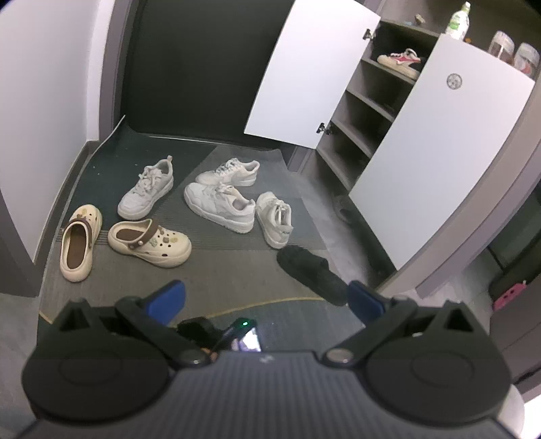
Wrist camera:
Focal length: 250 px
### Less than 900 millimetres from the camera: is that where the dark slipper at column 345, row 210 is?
Nope

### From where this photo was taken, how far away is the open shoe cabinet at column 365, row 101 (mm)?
903 millimetres

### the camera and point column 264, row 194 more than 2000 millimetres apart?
Nope

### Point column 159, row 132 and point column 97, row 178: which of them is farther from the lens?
Point column 159, row 132

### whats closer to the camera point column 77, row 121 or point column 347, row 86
Point column 77, row 121

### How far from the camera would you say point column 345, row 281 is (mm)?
878 millimetres

